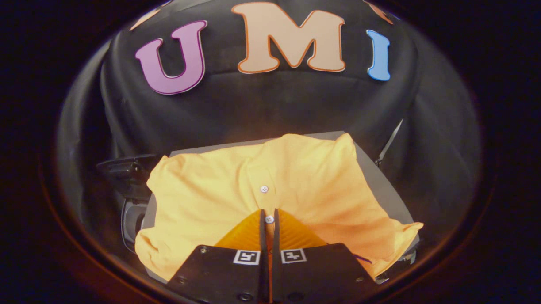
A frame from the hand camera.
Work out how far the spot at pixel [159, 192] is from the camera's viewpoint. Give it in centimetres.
16.2
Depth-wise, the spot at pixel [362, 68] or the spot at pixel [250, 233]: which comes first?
spot at pixel [250, 233]
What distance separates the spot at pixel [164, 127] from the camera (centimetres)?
46.0
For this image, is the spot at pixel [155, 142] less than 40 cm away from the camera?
No
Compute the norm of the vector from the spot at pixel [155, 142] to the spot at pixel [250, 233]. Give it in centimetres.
64.5
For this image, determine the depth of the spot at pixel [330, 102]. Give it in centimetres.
45.4
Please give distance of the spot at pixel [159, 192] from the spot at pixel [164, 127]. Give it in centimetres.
43.7
